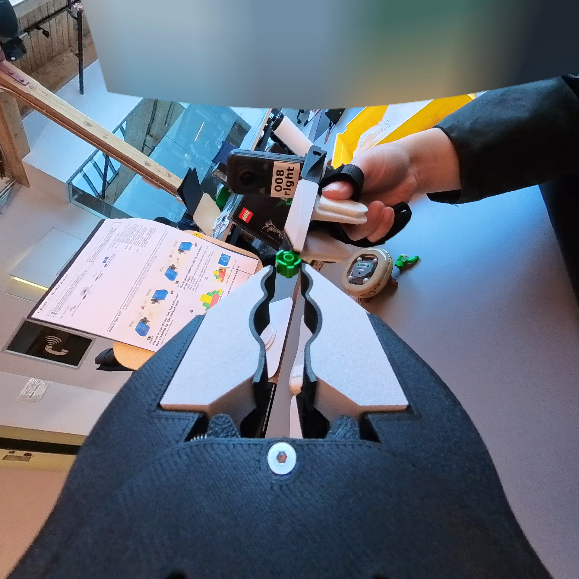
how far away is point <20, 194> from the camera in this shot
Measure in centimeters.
355.1 cm from the camera.
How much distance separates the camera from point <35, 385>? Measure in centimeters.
I'd estimate 320.9 cm.
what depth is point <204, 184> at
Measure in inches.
Maybe 190.6 in.
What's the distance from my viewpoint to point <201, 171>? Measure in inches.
Roughly 192.7 in.
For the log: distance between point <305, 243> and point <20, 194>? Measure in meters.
About 5.346 m.
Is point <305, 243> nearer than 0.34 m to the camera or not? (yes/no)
yes
